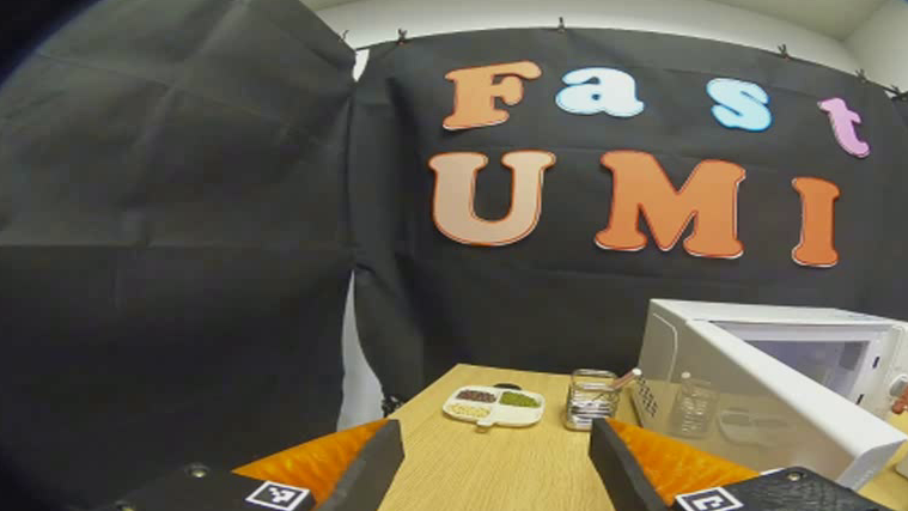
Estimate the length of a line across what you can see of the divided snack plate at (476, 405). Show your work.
Physical span ≈ 17.2 cm
Edges: (444, 404), (542, 412)
Span in pixels = √((542 - 444)² + (412 - 404)²) = 98 px
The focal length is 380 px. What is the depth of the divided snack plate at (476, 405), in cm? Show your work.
Distance from the camera = focal length × physical span / span in pixels = 380 × 17.2 / 98 = 66.7 cm
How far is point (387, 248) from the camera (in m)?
1.06
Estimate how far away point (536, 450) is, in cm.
50.3
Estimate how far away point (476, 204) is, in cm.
94.9
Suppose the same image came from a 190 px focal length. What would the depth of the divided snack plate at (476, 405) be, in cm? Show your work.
Distance from the camera = focal length × physical span / span in pixels = 190 × 17.2 / 98 = 33.3 cm
